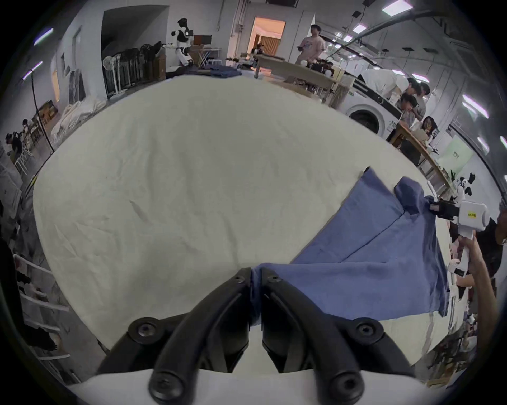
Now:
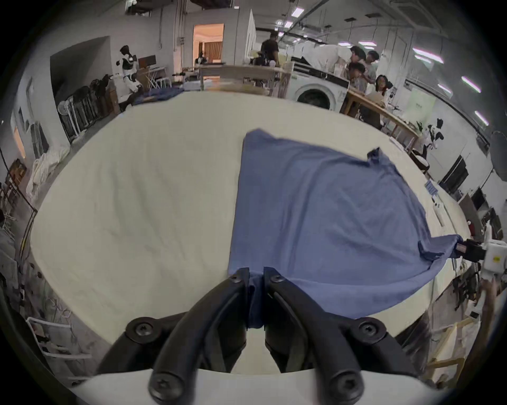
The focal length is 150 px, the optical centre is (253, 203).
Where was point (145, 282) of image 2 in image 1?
[169, 291]
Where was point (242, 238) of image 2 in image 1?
[307, 261]
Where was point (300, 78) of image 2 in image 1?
[356, 95]
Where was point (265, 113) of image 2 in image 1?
[326, 121]
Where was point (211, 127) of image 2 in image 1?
[274, 118]
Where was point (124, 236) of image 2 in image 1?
[150, 218]
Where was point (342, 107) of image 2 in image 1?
[389, 136]
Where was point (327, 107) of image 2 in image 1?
[375, 131]
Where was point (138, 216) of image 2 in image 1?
[176, 198]
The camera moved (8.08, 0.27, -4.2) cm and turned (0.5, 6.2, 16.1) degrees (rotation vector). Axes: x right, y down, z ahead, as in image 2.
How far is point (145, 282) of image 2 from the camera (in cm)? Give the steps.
In image 1: (169, 291)
Lens distortion: too large to triangulate
Depth ≈ 15.3 cm
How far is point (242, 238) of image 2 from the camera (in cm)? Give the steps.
In image 1: (307, 261)
Lens distortion: too large to triangulate
Depth ≈ 21.7 cm
